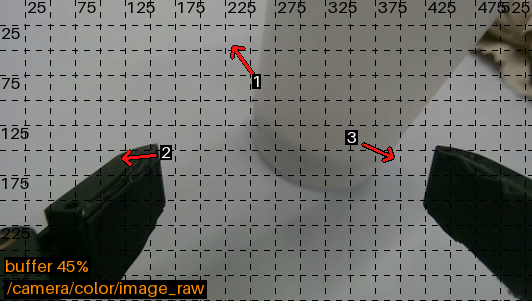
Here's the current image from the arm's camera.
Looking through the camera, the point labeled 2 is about 8.5 centimeters away.
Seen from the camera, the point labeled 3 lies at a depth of 18.3 centimeters.
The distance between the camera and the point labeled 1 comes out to 23.2 centimeters.
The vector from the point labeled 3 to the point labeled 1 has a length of 15.4 centimeters.
